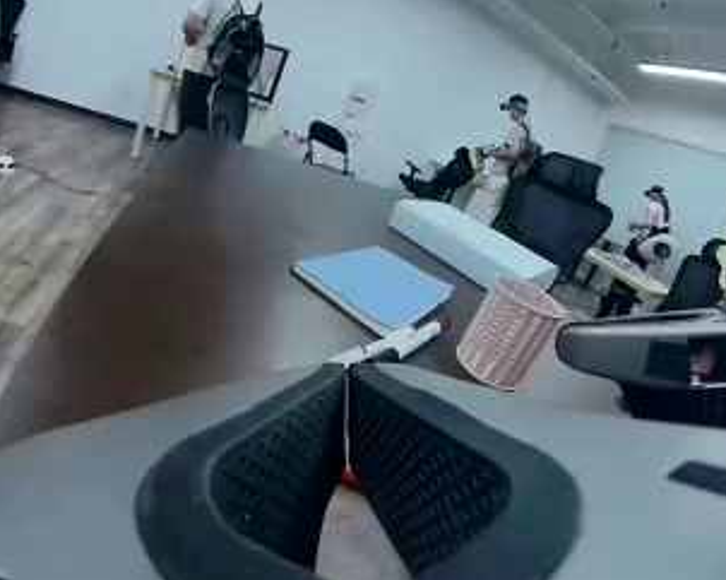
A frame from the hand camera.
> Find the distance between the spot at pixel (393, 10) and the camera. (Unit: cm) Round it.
311 cm
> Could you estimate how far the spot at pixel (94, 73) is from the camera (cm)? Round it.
256 cm
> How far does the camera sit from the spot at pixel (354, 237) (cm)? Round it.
65 cm
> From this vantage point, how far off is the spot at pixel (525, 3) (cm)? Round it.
323 cm
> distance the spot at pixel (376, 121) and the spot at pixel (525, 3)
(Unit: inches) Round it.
94 in
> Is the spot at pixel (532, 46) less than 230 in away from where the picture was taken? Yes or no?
yes
